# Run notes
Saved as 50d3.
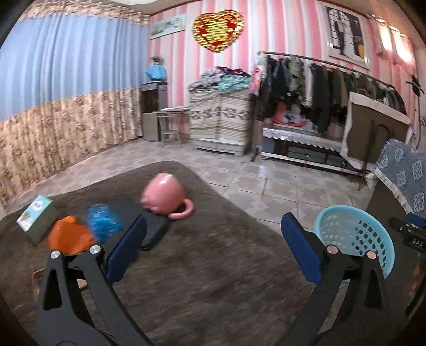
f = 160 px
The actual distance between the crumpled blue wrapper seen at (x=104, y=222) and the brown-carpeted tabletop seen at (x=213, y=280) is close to 0.19 meters.
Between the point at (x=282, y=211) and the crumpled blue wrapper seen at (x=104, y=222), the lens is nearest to the crumpled blue wrapper seen at (x=104, y=222).
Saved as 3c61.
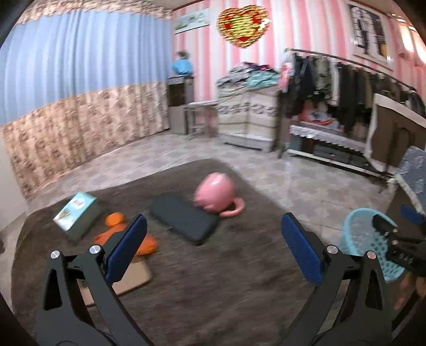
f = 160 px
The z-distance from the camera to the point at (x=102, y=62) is 1.52 meters.
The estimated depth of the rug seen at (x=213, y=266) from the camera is 0.24 meters.
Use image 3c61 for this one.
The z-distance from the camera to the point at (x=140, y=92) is 2.25 meters.
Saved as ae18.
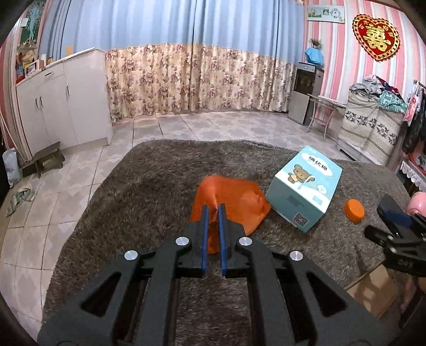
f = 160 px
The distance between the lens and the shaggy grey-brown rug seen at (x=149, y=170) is 0.22 meters.
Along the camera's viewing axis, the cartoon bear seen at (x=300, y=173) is 0.17 meters out.
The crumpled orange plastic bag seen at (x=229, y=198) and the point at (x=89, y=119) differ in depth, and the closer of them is the crumpled orange plastic bag seen at (x=229, y=198).
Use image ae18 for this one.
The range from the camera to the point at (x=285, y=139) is 1.69 meters.
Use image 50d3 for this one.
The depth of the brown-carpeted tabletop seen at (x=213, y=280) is 0.19 meters.
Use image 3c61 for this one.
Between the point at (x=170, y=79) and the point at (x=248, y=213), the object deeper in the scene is the point at (x=170, y=79).
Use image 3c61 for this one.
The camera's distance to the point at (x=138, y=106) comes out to 2.30 meters.
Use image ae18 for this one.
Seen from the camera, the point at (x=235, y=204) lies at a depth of 0.15 meters.
